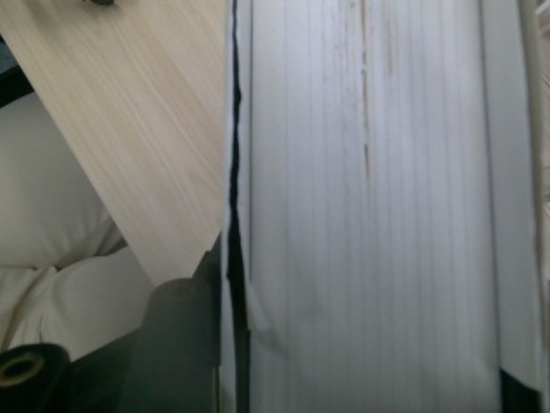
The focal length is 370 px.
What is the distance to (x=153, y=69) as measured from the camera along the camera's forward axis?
306 millimetres

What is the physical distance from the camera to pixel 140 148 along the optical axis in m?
0.303

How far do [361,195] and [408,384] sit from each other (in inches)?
1.34

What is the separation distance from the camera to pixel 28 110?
16.96 inches

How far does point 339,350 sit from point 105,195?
0.925 feet

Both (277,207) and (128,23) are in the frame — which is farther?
(128,23)

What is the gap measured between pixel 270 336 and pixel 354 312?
0.016 meters

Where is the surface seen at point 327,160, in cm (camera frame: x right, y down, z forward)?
(1.0, -0.8, 6.8)

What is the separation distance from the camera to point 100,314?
15.50 inches

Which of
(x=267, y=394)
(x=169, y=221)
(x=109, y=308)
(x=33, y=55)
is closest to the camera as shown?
(x=267, y=394)

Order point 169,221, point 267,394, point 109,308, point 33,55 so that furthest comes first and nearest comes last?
point 109,308
point 33,55
point 169,221
point 267,394

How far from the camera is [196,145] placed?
0.295m

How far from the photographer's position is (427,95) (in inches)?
2.59

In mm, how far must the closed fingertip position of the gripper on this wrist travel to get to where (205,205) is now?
193

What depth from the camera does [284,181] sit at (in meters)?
0.069

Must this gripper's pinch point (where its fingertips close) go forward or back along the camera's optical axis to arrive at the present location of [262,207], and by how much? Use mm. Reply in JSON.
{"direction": "back", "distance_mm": 42}

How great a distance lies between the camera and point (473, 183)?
0.064 m

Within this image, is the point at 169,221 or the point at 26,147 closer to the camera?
the point at 169,221

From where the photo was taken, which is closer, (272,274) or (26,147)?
(272,274)

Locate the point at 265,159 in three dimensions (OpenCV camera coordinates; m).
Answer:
(-0.002, -0.009, 0.069)

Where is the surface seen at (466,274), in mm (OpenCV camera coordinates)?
(34, 12, 63)

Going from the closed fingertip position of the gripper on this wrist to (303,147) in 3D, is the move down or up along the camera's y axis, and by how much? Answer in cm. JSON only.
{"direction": "up", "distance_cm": 1.7}

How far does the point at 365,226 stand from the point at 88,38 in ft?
1.095

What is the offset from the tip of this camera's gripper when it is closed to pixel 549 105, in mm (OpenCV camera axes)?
(178, -78, 139)

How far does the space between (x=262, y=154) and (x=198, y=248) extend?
23.0 centimetres

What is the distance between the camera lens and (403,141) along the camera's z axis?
0.066 meters

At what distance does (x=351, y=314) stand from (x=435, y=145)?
0.034 m
